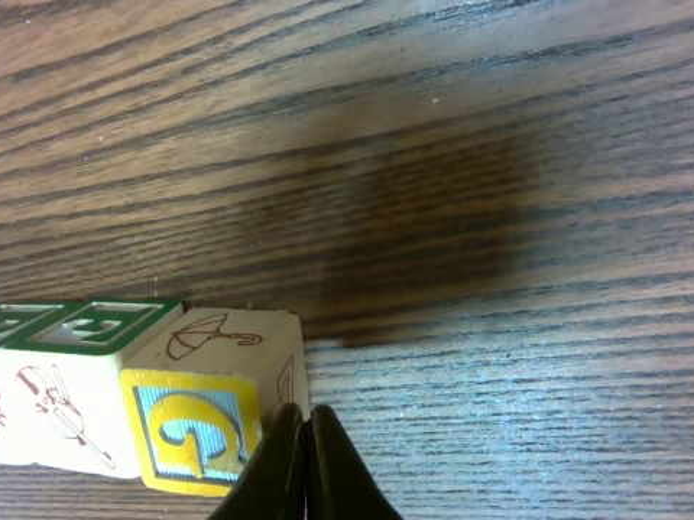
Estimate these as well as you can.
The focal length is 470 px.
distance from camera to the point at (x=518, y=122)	9.2cm
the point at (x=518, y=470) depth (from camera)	11.5cm
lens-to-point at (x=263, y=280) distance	11.1cm
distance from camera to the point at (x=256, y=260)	11.0cm
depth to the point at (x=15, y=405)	9.5cm
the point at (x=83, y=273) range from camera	11.9cm
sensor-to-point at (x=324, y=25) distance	9.2cm
